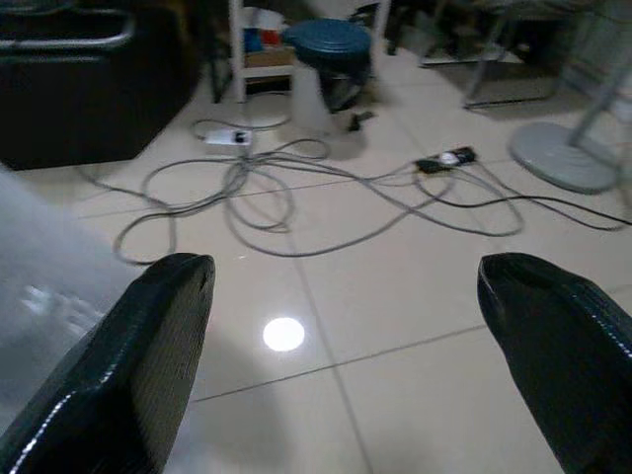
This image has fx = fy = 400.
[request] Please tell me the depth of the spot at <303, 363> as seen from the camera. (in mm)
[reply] 810 mm or so.
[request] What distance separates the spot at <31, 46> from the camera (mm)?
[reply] Roughly 900 mm from the viewpoint.
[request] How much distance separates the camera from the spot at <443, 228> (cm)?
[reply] 105 cm.
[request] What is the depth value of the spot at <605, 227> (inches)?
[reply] I'd estimate 43 in.
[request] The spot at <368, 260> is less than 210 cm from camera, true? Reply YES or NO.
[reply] YES.
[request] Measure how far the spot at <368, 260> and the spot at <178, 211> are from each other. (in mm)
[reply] ~501 mm
